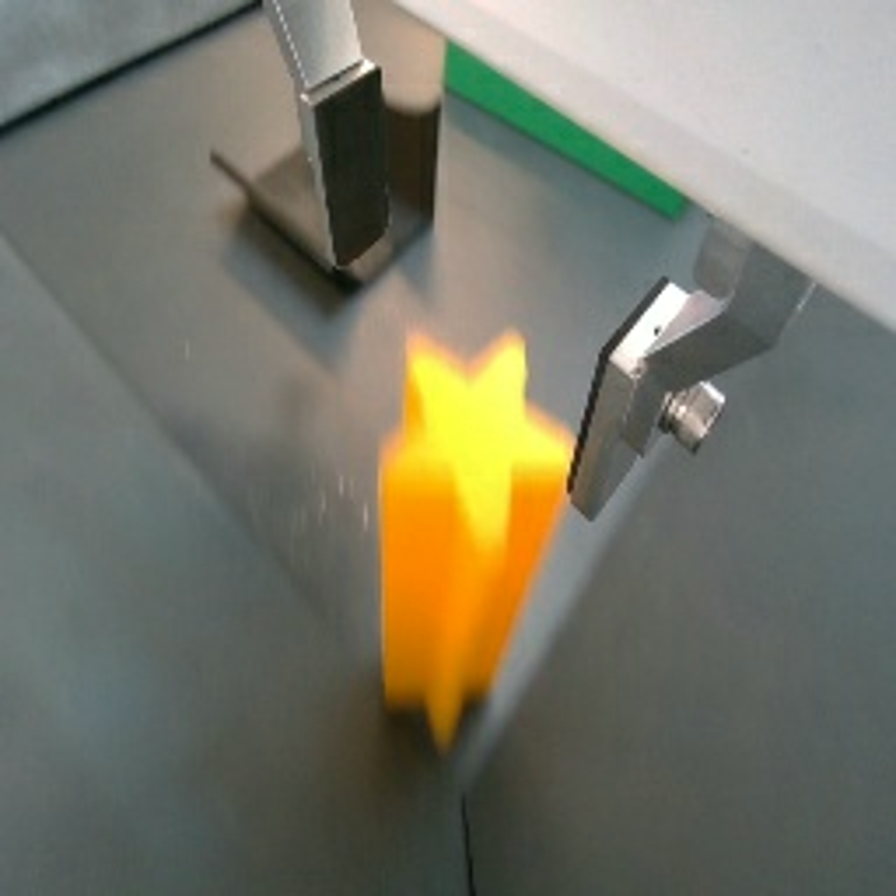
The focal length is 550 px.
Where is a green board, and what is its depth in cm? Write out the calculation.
Location: (467, 75)
Endpoints: (447, 64), (681, 205)
Size in the image = sqrt((681 - 447)^2 + (205 - 64)^2) = 273 px
Actual size: about 22.4 cm
Depth = focal length * actual size / size in the image = 550 * 22.4 / 273 = 45.1 cm
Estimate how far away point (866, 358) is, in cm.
27.6
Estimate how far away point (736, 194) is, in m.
0.069
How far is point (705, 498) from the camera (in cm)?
27.6
